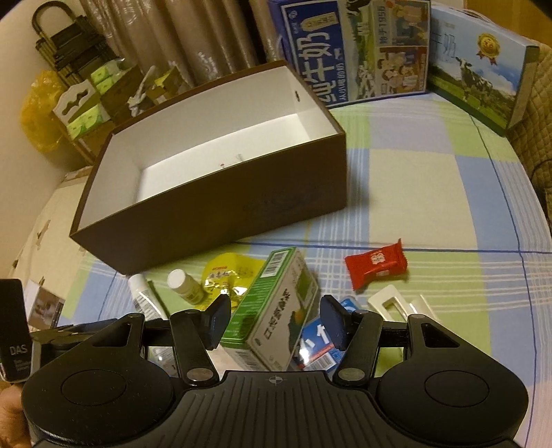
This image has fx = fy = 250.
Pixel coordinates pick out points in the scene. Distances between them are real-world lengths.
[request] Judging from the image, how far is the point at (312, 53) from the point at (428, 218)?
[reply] 31.3 cm
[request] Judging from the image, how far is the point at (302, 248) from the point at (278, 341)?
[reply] 13.9 cm
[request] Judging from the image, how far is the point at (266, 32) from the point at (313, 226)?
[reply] 135.3 cm
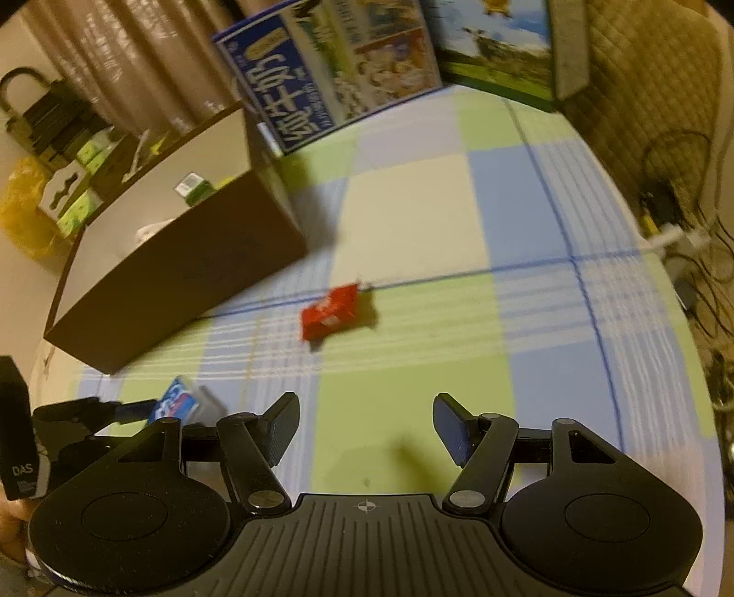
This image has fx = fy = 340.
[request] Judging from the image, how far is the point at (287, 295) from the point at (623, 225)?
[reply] 34.0 cm
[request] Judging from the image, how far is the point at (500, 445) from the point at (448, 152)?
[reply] 37.8 cm
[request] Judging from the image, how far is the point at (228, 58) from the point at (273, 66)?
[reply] 6.4 cm
